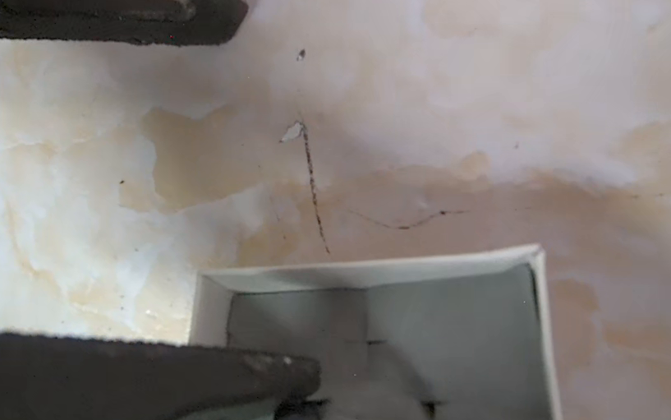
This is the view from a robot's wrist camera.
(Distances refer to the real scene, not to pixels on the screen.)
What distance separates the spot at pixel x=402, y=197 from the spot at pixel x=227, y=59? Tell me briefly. Best guess: 65mm.
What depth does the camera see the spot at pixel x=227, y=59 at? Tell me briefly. 162mm from the camera.
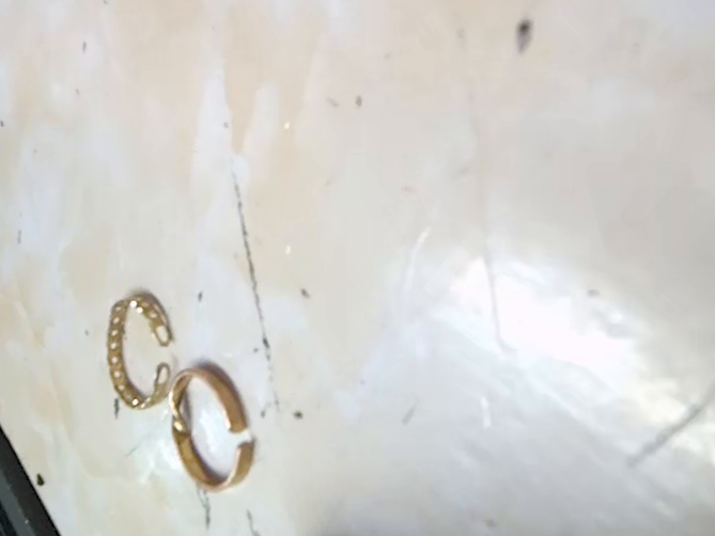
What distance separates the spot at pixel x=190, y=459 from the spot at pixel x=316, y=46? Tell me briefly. Best guess: 70mm.
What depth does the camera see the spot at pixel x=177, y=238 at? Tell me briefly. 122mm from the camera.
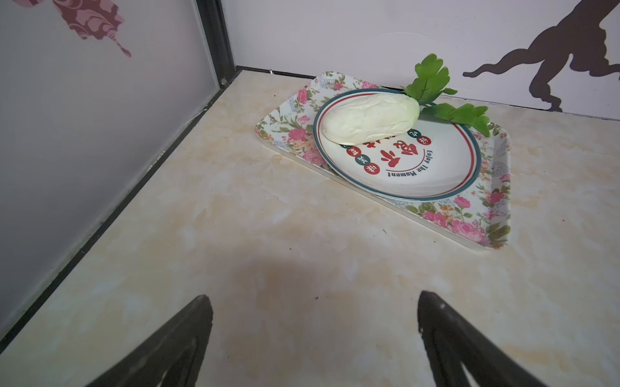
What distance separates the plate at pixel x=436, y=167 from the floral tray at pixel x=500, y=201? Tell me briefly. Best guess: 68mm.
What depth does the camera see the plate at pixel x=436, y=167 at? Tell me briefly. 251mm from the camera.
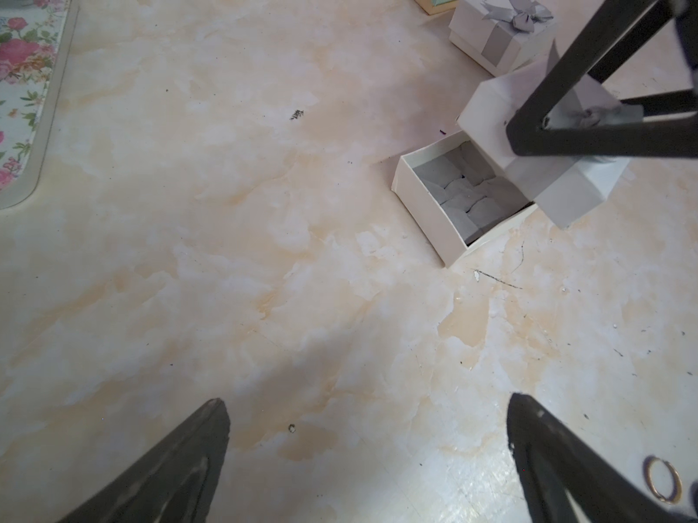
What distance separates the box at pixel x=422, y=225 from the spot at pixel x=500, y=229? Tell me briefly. Best guess: 52mm.
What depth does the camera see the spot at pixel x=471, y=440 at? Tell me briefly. 162mm from the camera.
